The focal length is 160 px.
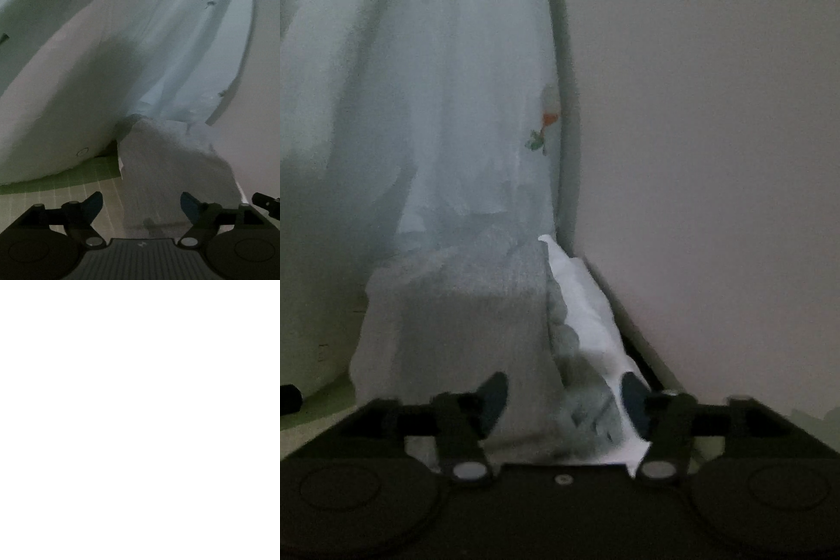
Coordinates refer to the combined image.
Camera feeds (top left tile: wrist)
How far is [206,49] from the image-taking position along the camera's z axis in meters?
0.301

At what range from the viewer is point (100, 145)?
345mm

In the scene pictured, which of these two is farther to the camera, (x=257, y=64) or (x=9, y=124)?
(x=257, y=64)

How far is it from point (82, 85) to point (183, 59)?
0.210 m

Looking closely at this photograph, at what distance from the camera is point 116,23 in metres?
0.196

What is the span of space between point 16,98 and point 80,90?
111 mm

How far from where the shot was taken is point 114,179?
14.89 inches

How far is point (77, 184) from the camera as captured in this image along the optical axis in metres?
0.336

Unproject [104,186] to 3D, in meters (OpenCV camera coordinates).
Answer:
(-0.081, 0.106, 0.352)

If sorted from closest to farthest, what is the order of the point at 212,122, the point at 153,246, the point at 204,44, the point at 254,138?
the point at 153,246
the point at 204,44
the point at 254,138
the point at 212,122

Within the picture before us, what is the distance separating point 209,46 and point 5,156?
1.562 ft

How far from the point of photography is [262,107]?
0.310 metres

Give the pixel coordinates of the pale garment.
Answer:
[163, 163]

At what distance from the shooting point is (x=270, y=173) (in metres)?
0.287

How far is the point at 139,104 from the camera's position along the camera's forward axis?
0.329 m

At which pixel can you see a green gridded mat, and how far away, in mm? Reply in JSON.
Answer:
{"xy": [73, 194], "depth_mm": 311}

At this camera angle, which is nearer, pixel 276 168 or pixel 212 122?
pixel 276 168

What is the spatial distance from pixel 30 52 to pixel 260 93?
0.489 m

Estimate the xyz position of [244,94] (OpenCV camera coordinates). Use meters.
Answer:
(0.275, -0.128, 0.353)
